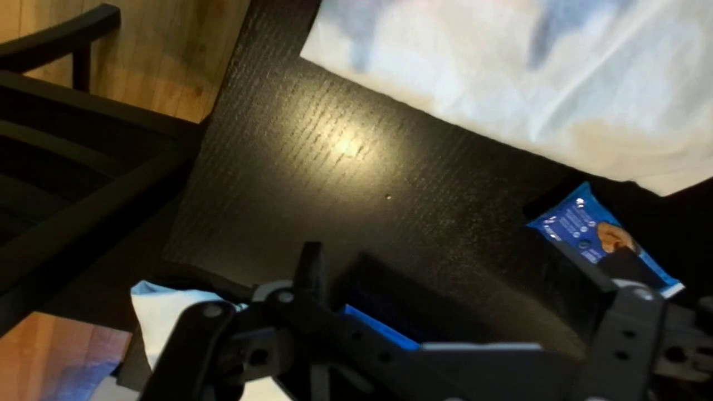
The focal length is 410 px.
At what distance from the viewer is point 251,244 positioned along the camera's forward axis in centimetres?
32.6

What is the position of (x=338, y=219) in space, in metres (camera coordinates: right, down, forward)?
(-0.015, 0.012, 0.310)

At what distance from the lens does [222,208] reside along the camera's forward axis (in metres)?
0.307

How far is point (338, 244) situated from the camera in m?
0.323

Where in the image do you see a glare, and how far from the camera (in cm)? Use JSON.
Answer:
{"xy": [345, 146], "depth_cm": 27.8}

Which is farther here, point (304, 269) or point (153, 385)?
point (304, 269)

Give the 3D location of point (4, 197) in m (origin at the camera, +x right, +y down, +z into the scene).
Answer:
(-0.354, -0.006, 0.408)

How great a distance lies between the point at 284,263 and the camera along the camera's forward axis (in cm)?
33.5

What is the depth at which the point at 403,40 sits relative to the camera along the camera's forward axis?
0.753ft

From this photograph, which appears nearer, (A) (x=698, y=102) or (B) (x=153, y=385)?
(B) (x=153, y=385)

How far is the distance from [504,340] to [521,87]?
239mm

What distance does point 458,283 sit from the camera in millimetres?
340

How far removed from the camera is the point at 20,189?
418 mm

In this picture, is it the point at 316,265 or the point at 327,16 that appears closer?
the point at 316,265

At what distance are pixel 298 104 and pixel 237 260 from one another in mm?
145

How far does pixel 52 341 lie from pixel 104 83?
1.158 meters

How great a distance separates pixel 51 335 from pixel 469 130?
1899mm

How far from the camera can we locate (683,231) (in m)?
0.302
